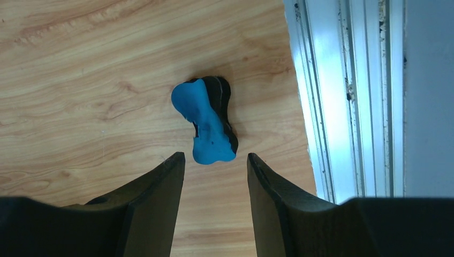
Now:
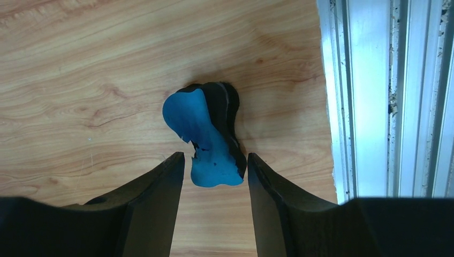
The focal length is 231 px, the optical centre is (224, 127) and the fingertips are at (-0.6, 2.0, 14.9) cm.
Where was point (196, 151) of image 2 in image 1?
[197, 131]
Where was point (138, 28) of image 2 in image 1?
[150, 35]
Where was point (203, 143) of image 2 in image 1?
[203, 124]
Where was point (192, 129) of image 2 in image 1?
[194, 113]
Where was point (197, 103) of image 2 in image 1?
[199, 91]
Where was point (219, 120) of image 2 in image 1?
[215, 106]
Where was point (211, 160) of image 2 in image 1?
[209, 139]
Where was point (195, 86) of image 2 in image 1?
[196, 79]
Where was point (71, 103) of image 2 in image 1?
[89, 99]
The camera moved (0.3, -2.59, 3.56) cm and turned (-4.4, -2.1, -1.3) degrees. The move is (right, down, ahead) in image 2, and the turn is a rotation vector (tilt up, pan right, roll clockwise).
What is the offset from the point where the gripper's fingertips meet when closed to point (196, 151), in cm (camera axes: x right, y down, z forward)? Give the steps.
Same point in image 1: (197, 131)
Lens distortion: small
Without the rotation = (197, 131) rotated by (4.4, 2.1, 1.3) degrees = (206, 113)
Disparity in y = 113 - 151 = -38 px
Pixels from centre = 113 - 127 = -14 px
Depth = (focal length · move down - pixels from centre · move ahead) / disparity = (231 · (-2.59) - (-14) · 3.56) / (-38) = (-598.29 - (-49.84)) / (-38) = -548.45 / (-38) = 14.4 cm
Right of the camera = (x - centre x) · depth / focal length = (196 - 224) · 14.4 / 231 = -1.7 cm
Down from the camera = (y - centre y) · depth / focal length = (151 - 127) · 14.4 / 231 = 1.5 cm
From the fingertips = (right, down, depth) - fingertips = (-1.7, 1.5, 14.4) - (-0.6, 2.0, 14.9) = (-1.1, -0.5, -0.5) cm
Between the fingers? yes
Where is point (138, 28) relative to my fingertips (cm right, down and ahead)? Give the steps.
Same point in image 1: (150, 35)
Lens distortion: small
Without the rotation = (150, 35) rotated by (4.4, 2.1, 1.3) degrees = (159, 13)
Disparity in x = 159 - 138 = 21 px
Pixels from centre = 159 - 224 = -65 px
Depth = (focal length · move right - pixels from centre · move ahead) / disparity = (231 · 0.3 - (-65) · 3.56) / 21 = (69.3 - (-231.4)) / 21 = 300.7 / 21 = 14.3 cm
Right of the camera = (x - centre x) · depth / focal length = (138 - 224) · 14.3 / 231 = -5.3 cm
Down from the camera = (y - centre y) · depth / focal length = (28 - 127) · 14.3 / 231 = -6.1 cm
From the fingertips = (right, down, depth) - fingertips = (-5.3, -6.1, 14.3) - (-0.6, 2.0, 14.9) = (-4.7, -8.1, -0.6) cm
Between the fingers? no
